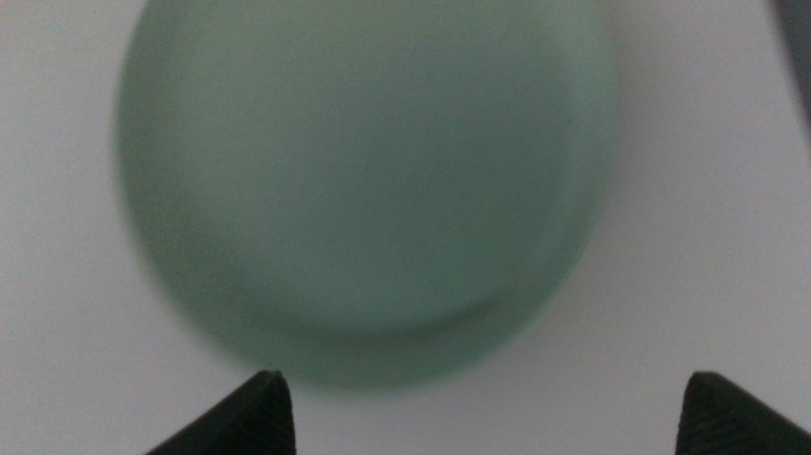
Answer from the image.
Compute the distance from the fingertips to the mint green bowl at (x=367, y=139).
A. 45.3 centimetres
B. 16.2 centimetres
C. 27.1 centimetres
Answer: B
